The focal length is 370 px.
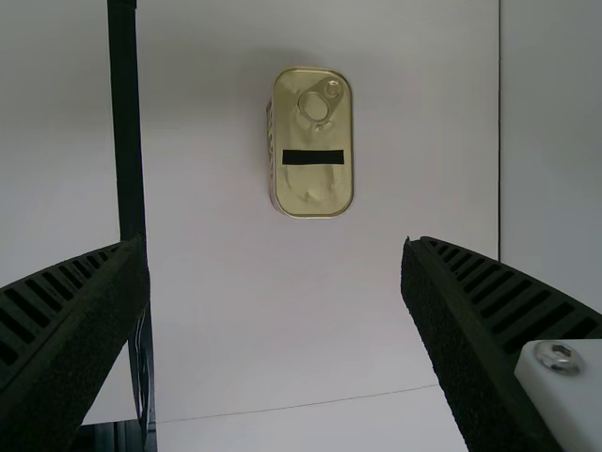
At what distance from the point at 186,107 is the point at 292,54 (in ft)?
0.303

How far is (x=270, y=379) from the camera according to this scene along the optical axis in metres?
0.298

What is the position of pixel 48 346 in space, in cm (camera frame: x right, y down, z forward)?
(-4.8, 2.3, 6.9)

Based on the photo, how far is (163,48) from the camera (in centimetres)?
27.1

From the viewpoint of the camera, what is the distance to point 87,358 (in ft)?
0.257

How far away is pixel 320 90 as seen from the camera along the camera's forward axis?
9.77 inches

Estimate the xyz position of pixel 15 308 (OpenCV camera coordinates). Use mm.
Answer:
(-60, 17, 77)

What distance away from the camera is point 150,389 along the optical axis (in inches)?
11.03

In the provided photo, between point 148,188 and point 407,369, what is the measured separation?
0.262 m

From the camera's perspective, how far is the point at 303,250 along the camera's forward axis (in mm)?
299

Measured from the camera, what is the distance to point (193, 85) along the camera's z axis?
27.7 cm

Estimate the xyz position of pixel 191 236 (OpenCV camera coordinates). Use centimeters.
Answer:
(-8.4, 0.9, 28.1)

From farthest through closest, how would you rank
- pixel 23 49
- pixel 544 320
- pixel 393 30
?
pixel 393 30, pixel 23 49, pixel 544 320

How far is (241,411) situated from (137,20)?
1.013 feet

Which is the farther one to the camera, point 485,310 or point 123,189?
point 123,189

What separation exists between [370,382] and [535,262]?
170 mm

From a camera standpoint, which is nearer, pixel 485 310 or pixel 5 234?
pixel 485 310

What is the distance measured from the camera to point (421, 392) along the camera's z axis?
325mm

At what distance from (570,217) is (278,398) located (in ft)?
0.858

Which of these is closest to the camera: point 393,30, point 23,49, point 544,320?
point 544,320

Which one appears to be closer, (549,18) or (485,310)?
(485,310)

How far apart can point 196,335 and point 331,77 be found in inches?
8.43

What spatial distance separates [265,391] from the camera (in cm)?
29.7
